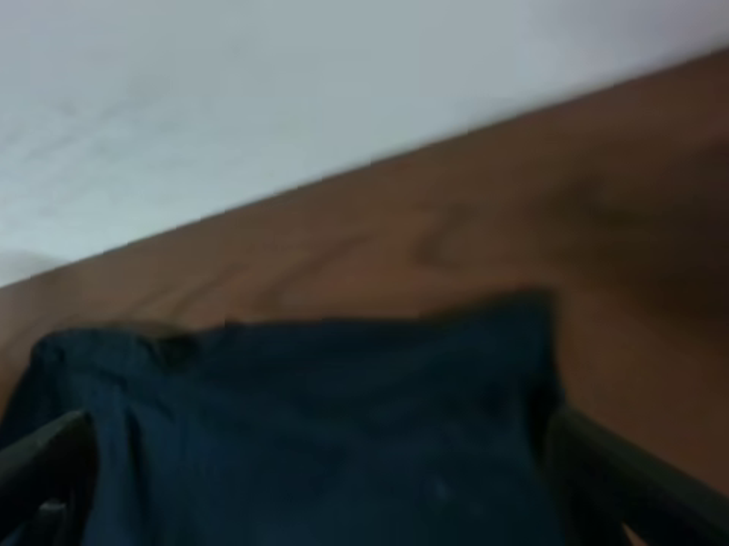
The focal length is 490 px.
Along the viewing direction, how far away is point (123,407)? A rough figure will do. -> The distance from the camera to point (123,407) is 412 millimeters.
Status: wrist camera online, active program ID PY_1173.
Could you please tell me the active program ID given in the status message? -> The active program ID is PY_1173.
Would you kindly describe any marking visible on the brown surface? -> The brown surface has darker, wavy streaks that resemble wood grain.
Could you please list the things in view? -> In view are a dark blue cloth, a brown surface, a pale whitish area behind it, and dark gripper fingers at the lower corners.
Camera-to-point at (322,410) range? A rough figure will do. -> Measured from the camera, the point at (322,410) is 323 millimeters away.
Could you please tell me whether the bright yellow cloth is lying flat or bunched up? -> The cloth is actually dark navy blue rather than yellow, and it looks somewhat rumpled.
